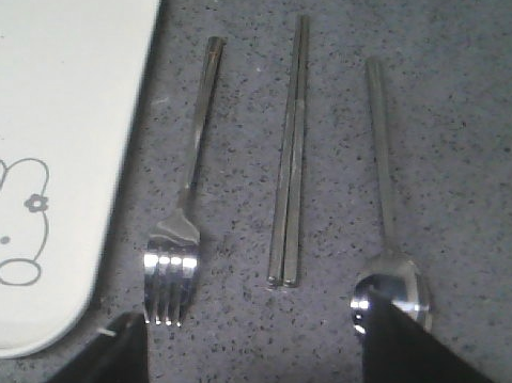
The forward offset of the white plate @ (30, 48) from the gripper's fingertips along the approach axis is 24.1 centimetres.
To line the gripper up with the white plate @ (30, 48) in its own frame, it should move 13.9 centimetres left and 4.6 centimetres up.
